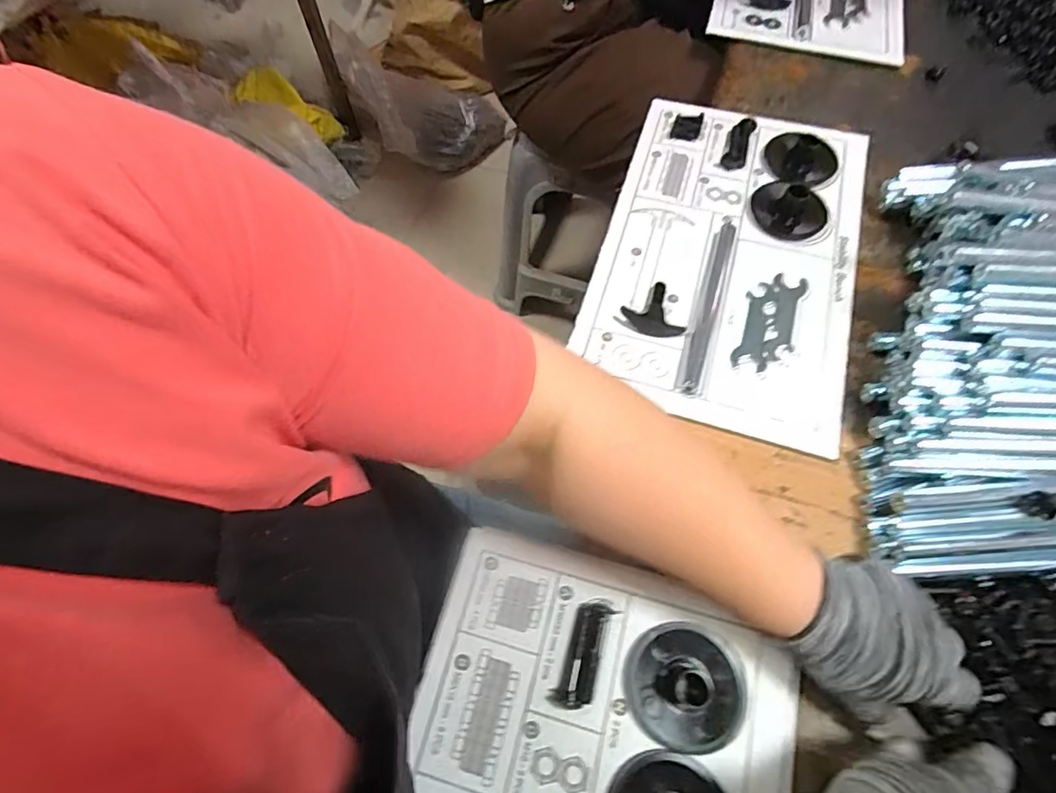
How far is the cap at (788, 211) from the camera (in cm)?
50.2
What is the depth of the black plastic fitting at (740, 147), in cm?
55.2
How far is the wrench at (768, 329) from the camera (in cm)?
46.0
